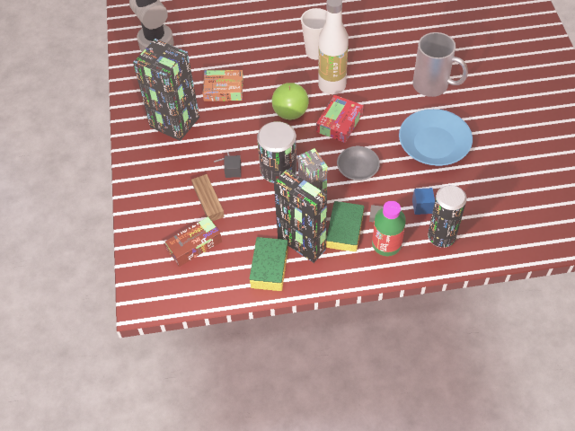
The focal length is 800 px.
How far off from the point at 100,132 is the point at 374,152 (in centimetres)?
119.7

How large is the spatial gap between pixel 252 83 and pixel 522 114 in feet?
1.90

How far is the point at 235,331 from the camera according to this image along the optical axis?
83.25 inches

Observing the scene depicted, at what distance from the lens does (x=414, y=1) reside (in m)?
1.87

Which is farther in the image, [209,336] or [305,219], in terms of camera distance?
[209,336]

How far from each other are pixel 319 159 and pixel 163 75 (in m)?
0.35

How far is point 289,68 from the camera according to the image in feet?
5.77

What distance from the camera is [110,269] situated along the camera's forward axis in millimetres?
2231

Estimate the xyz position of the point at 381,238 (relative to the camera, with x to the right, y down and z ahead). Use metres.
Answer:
(0.170, 0.041, 1.442)

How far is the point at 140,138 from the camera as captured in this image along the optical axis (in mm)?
1659

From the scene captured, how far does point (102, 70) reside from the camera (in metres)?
2.66

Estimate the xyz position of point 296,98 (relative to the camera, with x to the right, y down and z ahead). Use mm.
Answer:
(19, -239, 1623)

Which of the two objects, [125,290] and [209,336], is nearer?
[125,290]

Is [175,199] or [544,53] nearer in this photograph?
[175,199]

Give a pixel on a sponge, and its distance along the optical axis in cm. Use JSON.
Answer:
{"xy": [269, 264], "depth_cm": 144.1}

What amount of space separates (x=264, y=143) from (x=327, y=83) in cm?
26.7

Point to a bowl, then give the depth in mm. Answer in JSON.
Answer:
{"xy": [358, 162], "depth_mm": 1603}

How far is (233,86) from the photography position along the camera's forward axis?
169.7cm

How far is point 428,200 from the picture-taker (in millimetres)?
1506
